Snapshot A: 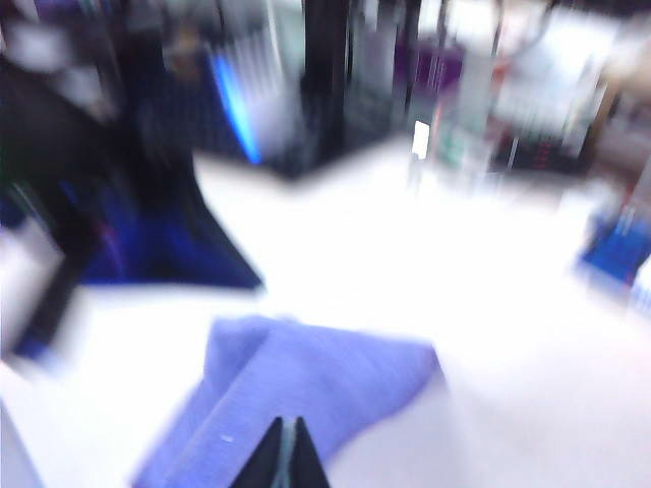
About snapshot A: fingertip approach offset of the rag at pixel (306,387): 169 mm
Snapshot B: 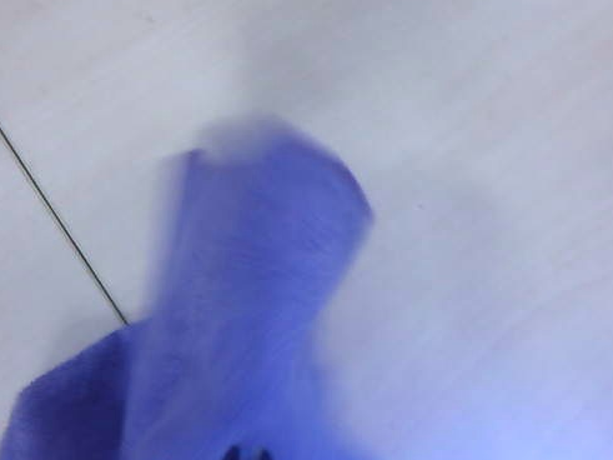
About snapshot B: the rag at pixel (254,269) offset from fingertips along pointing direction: 172 mm
